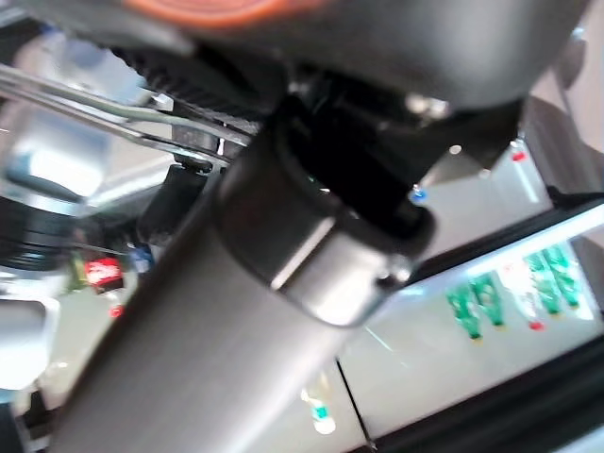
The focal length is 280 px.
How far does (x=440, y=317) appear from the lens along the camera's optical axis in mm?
817

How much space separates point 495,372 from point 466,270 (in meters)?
0.463

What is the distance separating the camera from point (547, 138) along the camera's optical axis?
0.965m

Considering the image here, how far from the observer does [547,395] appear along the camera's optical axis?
720mm

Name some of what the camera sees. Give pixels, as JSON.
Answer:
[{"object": "thin wire handle", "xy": [123, 114]}]

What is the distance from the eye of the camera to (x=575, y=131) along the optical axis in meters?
0.881

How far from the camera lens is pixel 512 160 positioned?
864mm

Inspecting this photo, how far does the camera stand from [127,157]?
0.585 meters

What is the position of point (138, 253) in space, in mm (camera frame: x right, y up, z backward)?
(-437, -30, -749)

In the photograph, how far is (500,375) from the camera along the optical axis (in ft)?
2.655

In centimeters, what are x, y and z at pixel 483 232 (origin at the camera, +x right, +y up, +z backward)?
(53.2, 2.8, -84.5)

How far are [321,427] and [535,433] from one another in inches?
20.17

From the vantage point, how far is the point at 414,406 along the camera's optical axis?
79.9 cm

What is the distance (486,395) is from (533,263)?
0.386 metres

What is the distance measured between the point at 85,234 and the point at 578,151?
1.385 meters
